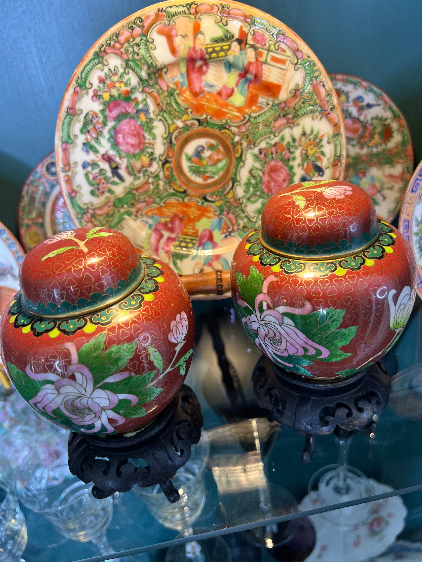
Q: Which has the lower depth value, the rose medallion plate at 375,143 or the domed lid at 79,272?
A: domed lid
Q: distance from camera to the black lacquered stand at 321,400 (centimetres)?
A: 29.5
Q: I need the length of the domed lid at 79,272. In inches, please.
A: 2.3
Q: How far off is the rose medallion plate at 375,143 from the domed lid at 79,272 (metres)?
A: 0.262
